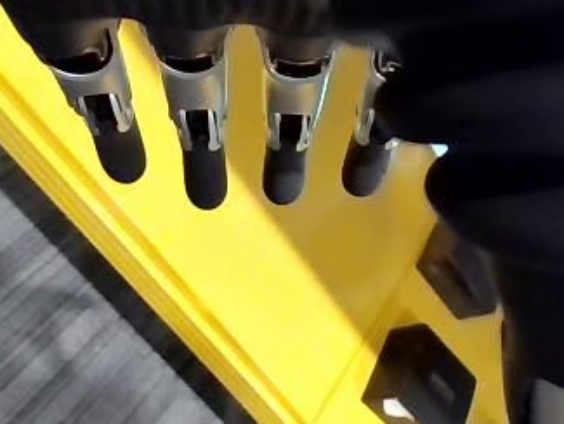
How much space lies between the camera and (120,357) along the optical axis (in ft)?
1.915

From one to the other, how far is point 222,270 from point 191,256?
0.099ft

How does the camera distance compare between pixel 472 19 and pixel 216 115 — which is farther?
pixel 216 115

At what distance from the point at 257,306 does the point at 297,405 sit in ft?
0.312

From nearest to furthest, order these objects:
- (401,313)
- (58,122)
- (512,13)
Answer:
(512,13), (58,122), (401,313)

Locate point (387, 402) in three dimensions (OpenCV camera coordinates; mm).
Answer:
(102, 185, 488)

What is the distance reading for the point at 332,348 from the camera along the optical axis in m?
0.484

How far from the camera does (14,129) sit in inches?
15.85

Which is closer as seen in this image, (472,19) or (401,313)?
(472,19)

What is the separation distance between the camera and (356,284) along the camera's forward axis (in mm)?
528

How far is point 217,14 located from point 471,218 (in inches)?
1.95

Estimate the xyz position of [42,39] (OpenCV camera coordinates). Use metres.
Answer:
(-0.045, -0.032, 0.104)

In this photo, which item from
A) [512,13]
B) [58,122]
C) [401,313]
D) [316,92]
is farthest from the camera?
[401,313]

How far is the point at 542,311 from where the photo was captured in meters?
0.069

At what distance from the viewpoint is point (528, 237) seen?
62mm

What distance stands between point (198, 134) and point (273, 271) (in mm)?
317

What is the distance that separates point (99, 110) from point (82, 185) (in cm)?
28.9

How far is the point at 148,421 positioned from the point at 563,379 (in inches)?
22.85

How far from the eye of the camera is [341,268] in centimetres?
52.1

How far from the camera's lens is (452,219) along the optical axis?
0.229 feet

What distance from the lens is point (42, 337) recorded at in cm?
54.4

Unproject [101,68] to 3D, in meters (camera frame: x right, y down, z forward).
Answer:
(-0.041, -0.032, 0.126)
